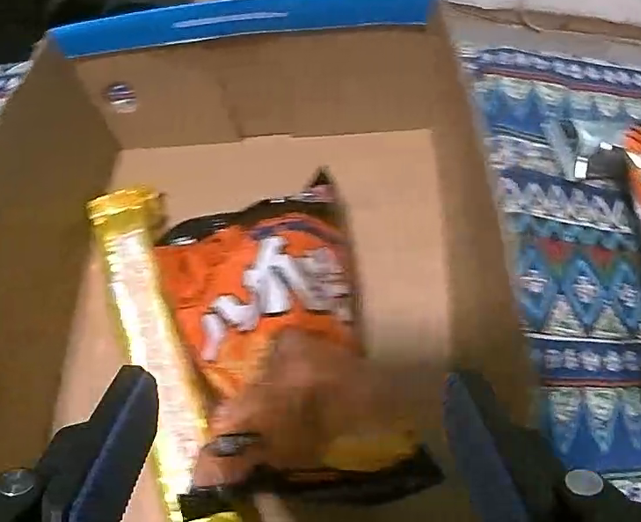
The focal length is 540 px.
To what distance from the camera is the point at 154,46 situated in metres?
0.28

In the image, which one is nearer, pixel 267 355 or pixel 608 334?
pixel 267 355

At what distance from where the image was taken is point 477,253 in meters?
0.22

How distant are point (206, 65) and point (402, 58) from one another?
0.368 feet

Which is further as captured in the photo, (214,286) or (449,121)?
(449,121)

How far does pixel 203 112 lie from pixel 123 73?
0.06m

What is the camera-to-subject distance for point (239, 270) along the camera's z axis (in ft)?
0.77

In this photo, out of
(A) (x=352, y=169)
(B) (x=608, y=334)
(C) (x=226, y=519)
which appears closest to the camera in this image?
(C) (x=226, y=519)

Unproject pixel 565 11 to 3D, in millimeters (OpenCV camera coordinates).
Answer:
(465, -459, 858)

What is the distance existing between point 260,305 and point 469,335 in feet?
0.31

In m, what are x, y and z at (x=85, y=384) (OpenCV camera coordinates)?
(-0.130, 0.070, 0.277)

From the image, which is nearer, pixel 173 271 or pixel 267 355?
pixel 267 355

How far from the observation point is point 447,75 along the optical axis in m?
0.25

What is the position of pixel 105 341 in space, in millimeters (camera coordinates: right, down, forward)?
(-122, 47, 291)

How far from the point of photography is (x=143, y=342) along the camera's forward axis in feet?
0.84

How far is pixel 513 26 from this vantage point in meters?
0.89

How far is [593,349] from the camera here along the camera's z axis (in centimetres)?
26.6

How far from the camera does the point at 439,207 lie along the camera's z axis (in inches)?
12.24

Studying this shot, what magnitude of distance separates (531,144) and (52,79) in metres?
0.29

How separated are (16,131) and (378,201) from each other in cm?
21.0

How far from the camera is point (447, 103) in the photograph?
0.26 meters

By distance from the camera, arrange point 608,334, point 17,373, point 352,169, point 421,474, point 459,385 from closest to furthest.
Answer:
point 459,385 → point 421,474 → point 17,373 → point 608,334 → point 352,169

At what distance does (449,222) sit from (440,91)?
72 millimetres
